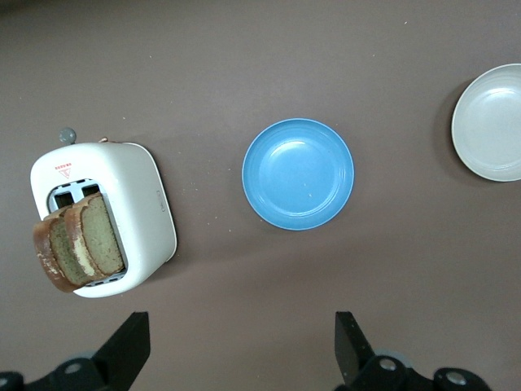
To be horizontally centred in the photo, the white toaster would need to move right.
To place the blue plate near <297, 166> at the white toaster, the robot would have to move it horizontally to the left in the image.
